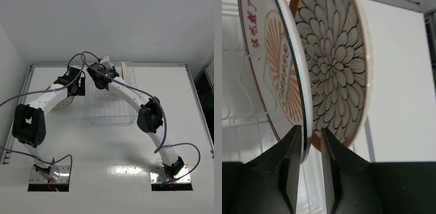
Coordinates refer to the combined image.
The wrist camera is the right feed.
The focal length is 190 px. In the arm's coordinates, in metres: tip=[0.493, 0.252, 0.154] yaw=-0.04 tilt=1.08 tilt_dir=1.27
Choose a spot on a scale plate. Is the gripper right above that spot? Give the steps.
Scale plate: at (338, 65)
Where the gripper would land: (264, 134)
Offset right in the picture ~ 0.026 m
Offset up in the picture ~ 0.059 m
Picture right, in the arm's axes = (cos(yaw), sin(yaw)) = (cos(-0.04), sin(-0.04)) = (0.999, -0.040)
Picture up, in the arm's axes = (-sin(yaw), cos(yaw)) = (0.040, 0.999)
Move = offset right * picture right + offset up * picture up = 0.026 * (0.999, -0.040) + 0.059 * (0.040, 0.999) = (0.028, 0.058) m
Target = tip + move = (0.493, 0.252) + (0.028, 0.058) = (0.521, 0.310) m
Distance to move = sqrt(0.028**2 + 0.058**2) = 0.064 m
Lined up (within 0.02 m)? 0.064 >= 0.02, so no
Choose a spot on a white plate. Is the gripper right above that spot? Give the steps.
White plate: at (276, 70)
Where the gripper would land: (264, 134)
Offset right in the picture ~ -0.014 m (measured in the arm's xy plane; from this camera angle, the point appears right of the landing spot)
Offset up in the picture ~ 0.068 m
Picture right, in the arm's axes = (cos(yaw), sin(yaw)) = (cos(-0.04), sin(-0.04)) = (0.999, -0.040)
Picture up, in the arm's axes = (-sin(yaw), cos(yaw)) = (0.040, 0.999)
Move = offset right * picture right + offset up * picture up = -0.014 * (0.999, -0.040) + 0.068 * (0.040, 0.999) = (-0.011, 0.068) m
Target = tip + move = (0.493, 0.252) + (-0.011, 0.068) = (0.482, 0.320) m
Distance to move = sqrt((-0.011)**2 + 0.068**2) = 0.069 m
Lined up (within 0.02 m)? 0.069 >= 0.02, so no
